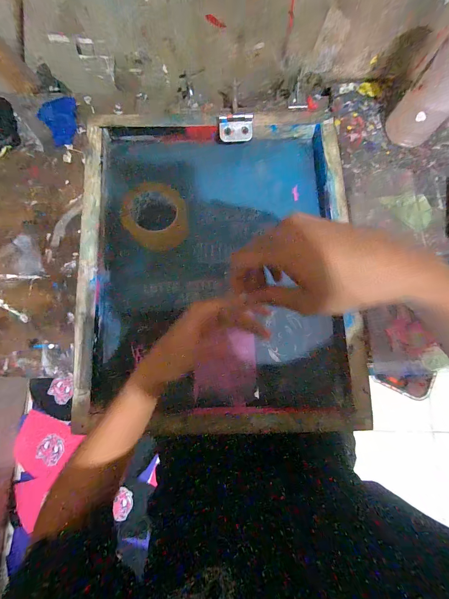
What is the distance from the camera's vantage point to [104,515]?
287 millimetres

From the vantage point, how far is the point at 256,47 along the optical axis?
0.48 metres

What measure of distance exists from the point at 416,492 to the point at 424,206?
1.23 m

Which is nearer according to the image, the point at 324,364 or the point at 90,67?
the point at 324,364

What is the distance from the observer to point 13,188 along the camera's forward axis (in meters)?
0.50

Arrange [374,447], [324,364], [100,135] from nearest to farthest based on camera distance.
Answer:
[324,364], [100,135], [374,447]

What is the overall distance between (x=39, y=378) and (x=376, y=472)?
4.593ft

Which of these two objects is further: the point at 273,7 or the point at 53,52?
the point at 53,52

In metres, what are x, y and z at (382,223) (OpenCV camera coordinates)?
(0.279, -0.134, 0.475)

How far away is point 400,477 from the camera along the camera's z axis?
114.4cm

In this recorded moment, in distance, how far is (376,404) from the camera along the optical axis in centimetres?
119.7

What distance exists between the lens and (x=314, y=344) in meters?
0.44

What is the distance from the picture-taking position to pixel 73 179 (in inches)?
20.13

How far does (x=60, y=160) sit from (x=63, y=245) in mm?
172

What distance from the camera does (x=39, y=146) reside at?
20.46 inches

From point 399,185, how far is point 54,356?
683 millimetres

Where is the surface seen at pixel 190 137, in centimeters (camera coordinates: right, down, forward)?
(-6.2, -29.6, 49.0)

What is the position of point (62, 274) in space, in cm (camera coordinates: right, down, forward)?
(-29.1, -4.5, 48.3)

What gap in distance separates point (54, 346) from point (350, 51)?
76.2cm

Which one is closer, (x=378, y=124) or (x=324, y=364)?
(x=324, y=364)

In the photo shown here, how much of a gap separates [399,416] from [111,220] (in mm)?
1313

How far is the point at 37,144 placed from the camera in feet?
1.71

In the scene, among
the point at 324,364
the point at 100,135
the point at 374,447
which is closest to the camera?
the point at 324,364
